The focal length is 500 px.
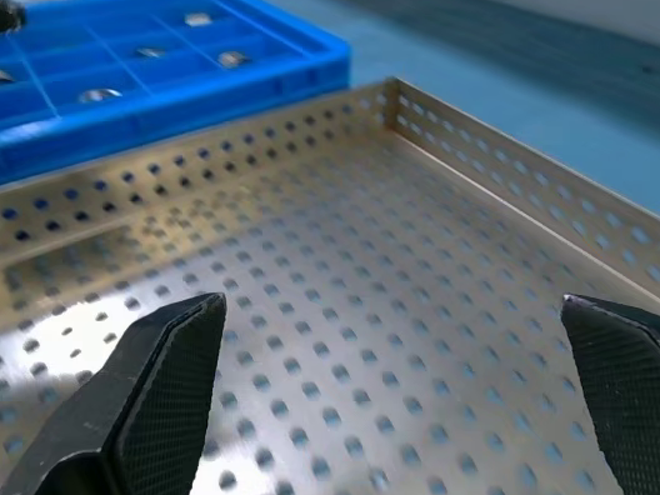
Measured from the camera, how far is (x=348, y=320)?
232 mm

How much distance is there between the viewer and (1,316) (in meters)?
0.228

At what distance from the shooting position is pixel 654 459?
7.1 centimetres

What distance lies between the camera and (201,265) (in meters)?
0.258

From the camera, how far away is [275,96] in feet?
1.036

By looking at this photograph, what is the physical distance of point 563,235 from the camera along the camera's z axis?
278 mm

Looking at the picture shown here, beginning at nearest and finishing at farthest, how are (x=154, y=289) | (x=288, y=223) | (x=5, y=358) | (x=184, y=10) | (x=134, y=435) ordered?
(x=134, y=435) < (x=5, y=358) < (x=154, y=289) < (x=288, y=223) < (x=184, y=10)

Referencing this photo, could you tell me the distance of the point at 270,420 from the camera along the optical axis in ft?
0.631

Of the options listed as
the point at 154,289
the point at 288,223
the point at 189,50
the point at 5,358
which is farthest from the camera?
the point at 189,50

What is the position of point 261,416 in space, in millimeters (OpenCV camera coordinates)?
(-27, 67, 193)

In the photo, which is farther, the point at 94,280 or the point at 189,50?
the point at 189,50

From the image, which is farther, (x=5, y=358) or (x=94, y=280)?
(x=94, y=280)

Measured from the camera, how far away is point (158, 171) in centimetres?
28.4

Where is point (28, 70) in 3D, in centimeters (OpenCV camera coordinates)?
(-21.7, -12.7, 35.8)

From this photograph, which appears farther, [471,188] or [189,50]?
[189,50]

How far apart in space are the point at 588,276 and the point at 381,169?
0.470 feet

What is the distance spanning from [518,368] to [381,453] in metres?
0.073

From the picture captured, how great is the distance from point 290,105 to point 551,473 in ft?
0.795

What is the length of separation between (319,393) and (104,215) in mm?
163

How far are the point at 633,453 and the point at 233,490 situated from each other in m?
0.137

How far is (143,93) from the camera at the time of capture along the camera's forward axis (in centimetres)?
32.8

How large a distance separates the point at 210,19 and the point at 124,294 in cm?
32.1

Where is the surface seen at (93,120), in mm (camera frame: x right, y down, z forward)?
(-124, -66, 259)
